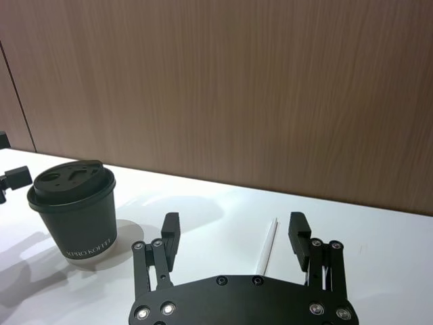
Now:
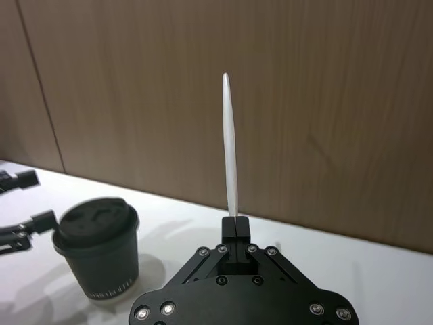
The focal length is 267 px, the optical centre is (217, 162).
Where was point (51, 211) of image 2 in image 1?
[25, 166]
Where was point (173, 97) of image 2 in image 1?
[146, 68]
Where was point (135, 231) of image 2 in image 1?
[112, 190]
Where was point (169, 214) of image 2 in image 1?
[146, 185]
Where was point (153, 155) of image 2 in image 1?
[128, 128]
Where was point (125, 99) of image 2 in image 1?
[97, 71]
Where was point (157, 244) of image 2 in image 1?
[135, 211]
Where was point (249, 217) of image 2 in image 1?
[224, 185]
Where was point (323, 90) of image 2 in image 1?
[289, 55]
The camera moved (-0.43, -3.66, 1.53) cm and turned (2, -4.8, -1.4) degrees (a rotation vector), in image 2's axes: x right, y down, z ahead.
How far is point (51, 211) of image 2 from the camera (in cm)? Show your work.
In image 1: (25, 166)
Lens distortion: small
Without the rotation = (25, 166) rotated by (-2, 4.8, 1.4) degrees = (57, 171)
Disparity in y = 171 − 211 = -40 px
Pixels from centre = 171 − 162 = 9 px
Depth = (focal length × move down − pixels from centre × move ahead) ÷ disparity = (267 × (-3.66) − 9 × 1.53) ÷ (-40) = (-977.22 − 13.77) ÷ (-40) = -990.99 ÷ (-40) = 24.8 cm
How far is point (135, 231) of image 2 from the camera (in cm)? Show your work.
In image 1: (112, 190)
Lens distortion: small
Without the rotation = (112, 190) rotated by (-2, 4.8, 1.4) degrees = (136, 196)
Disparity in y = 196 − 231 = -35 px
Pixels from centre = 196 − 162 = 34 px
Depth = (focal length × move down − pixels from centre × move ahead) ÷ disparity = (267 × (-3.66) − 34 × 1.53) ÷ (-35) = (-977.22 − 52.02) ÷ (-35) = -1029.24 ÷ (-35) = 29.4 cm
